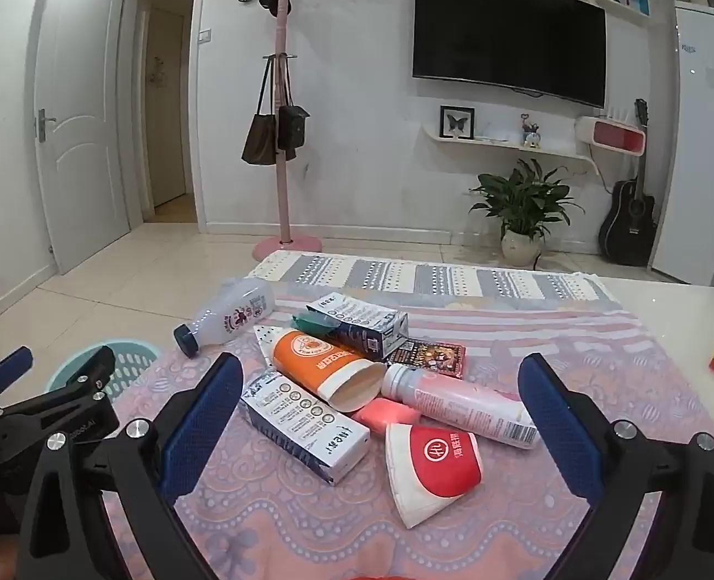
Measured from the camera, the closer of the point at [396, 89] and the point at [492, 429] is the point at [492, 429].
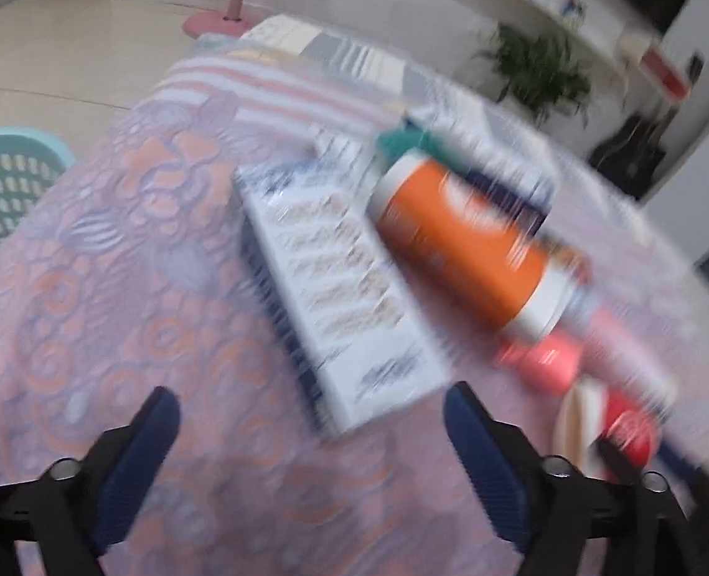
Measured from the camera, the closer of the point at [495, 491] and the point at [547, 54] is the point at [495, 491].
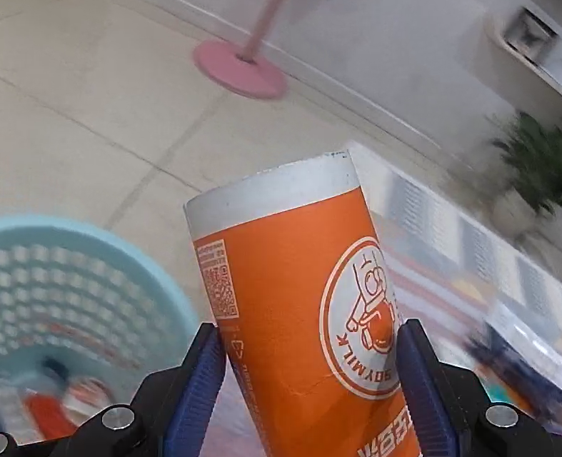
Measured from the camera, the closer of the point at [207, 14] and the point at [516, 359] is the point at [516, 359].
